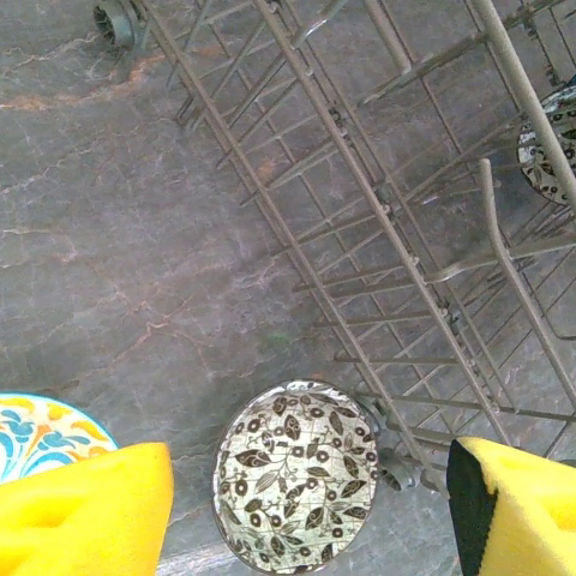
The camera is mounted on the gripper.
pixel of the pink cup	Not in this picture
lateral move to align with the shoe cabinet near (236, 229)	No shoe cabinet visible
gripper move toward the brown leaf-patterned bowl near (295, 474)	0.009 metres left; 0.195 metres down; 0.177 metres forward
